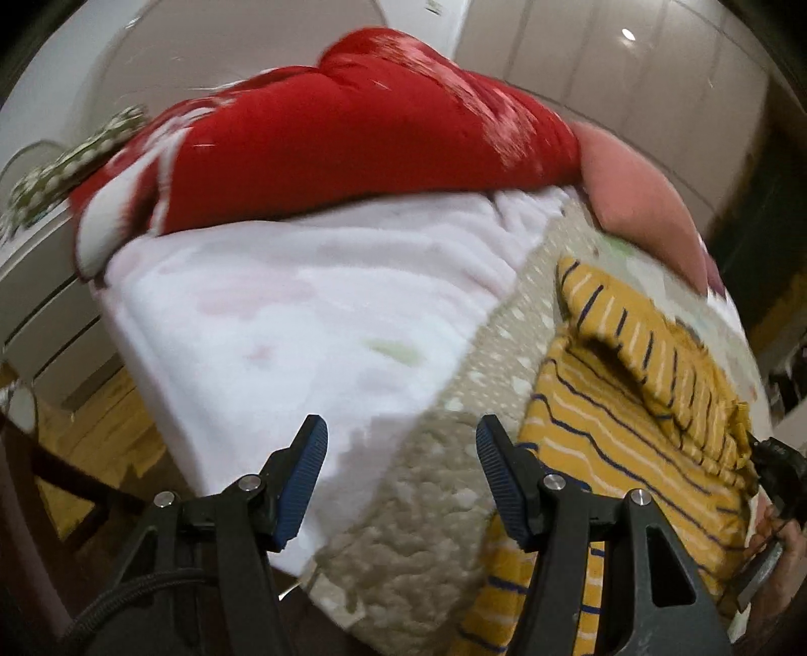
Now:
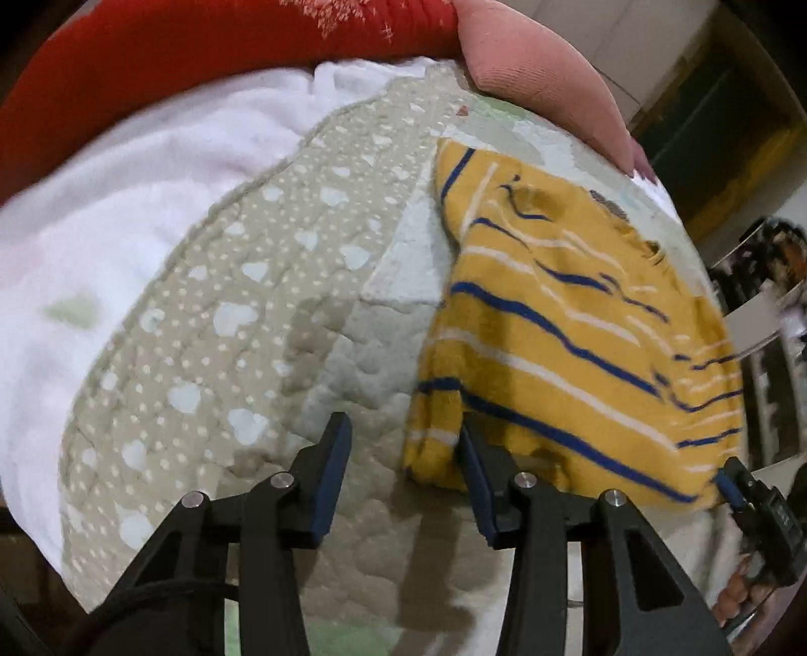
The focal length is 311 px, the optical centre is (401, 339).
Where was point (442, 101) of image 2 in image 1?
[582, 242]
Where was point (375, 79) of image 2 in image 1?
[539, 218]
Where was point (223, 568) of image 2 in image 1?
on the gripper
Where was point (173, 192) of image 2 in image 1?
[443, 289]
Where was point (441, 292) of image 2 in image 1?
hidden
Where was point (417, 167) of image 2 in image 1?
hidden
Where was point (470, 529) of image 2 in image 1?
hidden
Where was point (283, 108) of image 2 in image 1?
[494, 239]
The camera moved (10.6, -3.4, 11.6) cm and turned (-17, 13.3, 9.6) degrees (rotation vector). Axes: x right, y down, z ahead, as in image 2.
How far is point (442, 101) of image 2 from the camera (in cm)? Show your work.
In image 1: (582, 242)
Lens distortion: too large to triangulate
Depth by eye ≈ 29.0 cm
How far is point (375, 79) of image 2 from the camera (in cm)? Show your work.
In image 1: (539, 218)
Lens distortion: too large to triangulate
Depth by eye ≈ 26.2 cm
